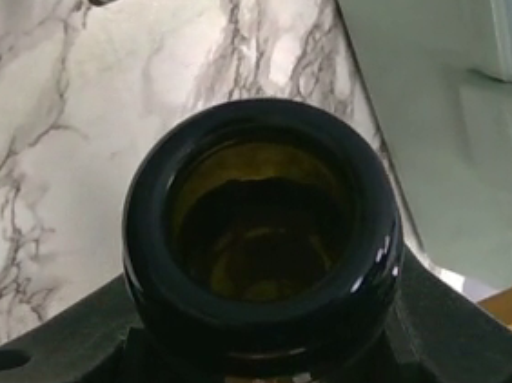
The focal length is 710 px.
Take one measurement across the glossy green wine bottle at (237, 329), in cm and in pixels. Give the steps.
Physical span: about 2.8 cm
Endpoints: (147, 329), (380, 329)
Apparent span = 380 - 147 = 233 px
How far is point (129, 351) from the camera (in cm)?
7.9
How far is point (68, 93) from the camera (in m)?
0.279
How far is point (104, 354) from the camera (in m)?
0.074
